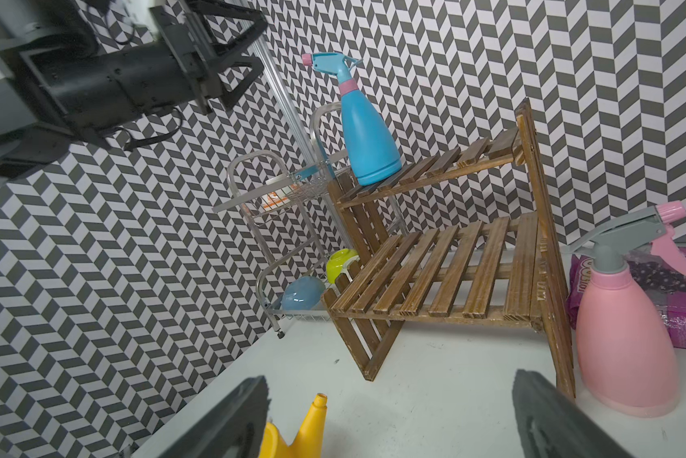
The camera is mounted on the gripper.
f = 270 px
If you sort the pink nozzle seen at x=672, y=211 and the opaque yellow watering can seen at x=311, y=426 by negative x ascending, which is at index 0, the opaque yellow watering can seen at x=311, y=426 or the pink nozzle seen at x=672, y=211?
the pink nozzle
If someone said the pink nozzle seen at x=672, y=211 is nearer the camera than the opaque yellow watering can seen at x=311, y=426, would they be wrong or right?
right
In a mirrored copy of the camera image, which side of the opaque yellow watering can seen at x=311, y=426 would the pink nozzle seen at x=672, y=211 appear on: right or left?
left
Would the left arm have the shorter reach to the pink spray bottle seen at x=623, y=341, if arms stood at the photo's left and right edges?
no
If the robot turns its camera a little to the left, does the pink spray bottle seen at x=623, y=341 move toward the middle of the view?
no
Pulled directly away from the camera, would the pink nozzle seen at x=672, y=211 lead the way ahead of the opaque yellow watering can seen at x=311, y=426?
no
